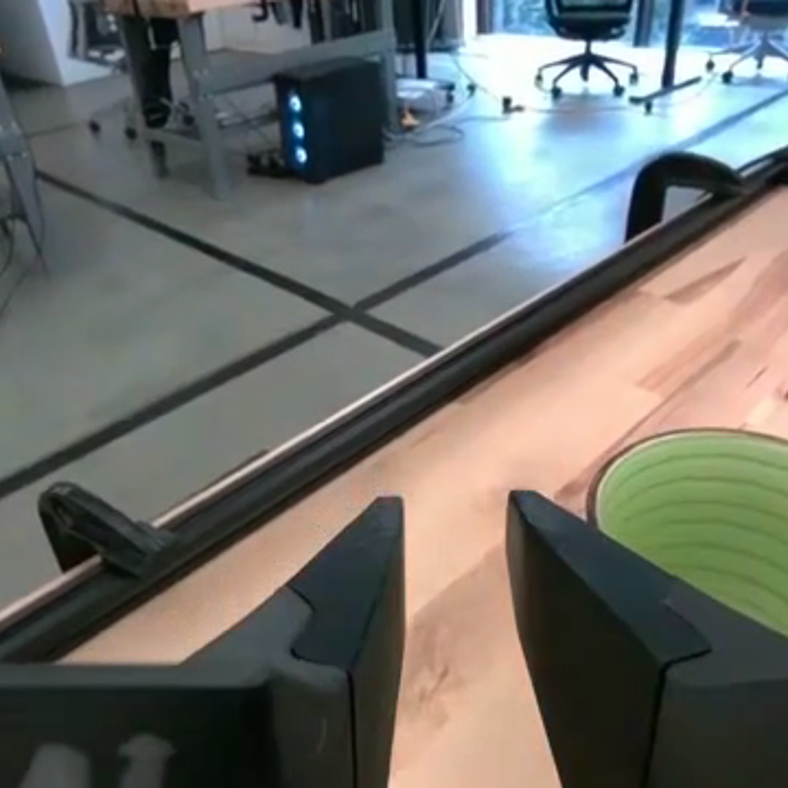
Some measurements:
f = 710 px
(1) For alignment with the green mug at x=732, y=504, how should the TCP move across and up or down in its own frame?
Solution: 10.4 cm right, 5.6 cm down
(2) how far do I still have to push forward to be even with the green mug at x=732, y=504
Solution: approximately 11.1 cm
